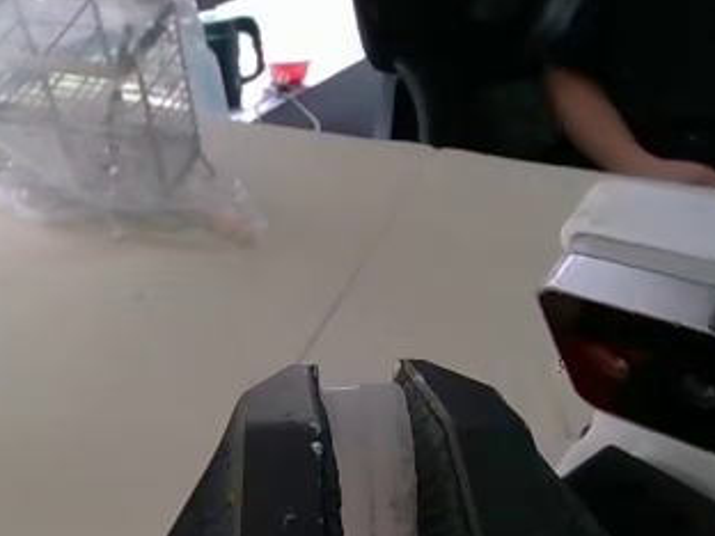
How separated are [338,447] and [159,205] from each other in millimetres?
511

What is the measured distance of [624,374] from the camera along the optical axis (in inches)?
7.03

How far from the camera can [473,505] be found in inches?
2.74

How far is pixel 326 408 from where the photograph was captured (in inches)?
3.69

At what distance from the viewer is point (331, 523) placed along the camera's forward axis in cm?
6.8

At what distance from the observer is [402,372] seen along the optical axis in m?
0.104

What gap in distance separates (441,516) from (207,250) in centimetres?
54.6

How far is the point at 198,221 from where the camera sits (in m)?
0.610

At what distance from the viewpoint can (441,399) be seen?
88 millimetres

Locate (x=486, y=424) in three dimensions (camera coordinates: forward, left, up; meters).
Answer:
(0.082, -0.011, -0.014)

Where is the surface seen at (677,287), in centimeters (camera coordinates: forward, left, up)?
(16.2, -5.5, -0.4)

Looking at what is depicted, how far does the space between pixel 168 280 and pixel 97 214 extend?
0.269 ft

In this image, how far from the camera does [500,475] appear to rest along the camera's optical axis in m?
0.074

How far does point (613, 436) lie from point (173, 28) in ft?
1.399

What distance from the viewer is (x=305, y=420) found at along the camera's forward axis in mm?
82

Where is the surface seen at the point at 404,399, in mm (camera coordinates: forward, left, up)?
(97, -5, -14)
